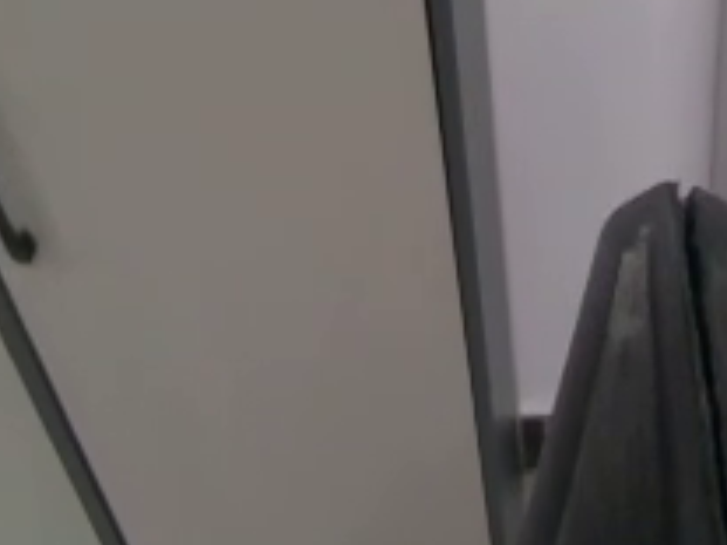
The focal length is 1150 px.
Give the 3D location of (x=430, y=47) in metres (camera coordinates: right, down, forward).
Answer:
(0.033, -0.106, 0.544)

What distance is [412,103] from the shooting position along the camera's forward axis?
563 mm

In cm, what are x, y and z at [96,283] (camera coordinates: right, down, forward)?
(-13.7, 0.6, 64.6)

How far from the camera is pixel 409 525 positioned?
2.509 feet

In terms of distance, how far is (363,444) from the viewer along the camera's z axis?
2.349 ft

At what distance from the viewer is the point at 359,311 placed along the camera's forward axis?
0.65 metres

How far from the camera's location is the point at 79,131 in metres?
0.59

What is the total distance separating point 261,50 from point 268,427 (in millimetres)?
252

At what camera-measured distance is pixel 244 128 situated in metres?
0.58

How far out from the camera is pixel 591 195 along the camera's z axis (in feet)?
3.02

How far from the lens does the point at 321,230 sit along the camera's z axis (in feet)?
2.01

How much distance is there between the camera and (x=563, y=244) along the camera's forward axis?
95.7 cm

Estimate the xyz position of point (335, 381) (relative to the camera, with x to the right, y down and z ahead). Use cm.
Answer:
(-1.3, 6.3, 68.2)

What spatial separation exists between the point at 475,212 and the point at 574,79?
0.947 feet
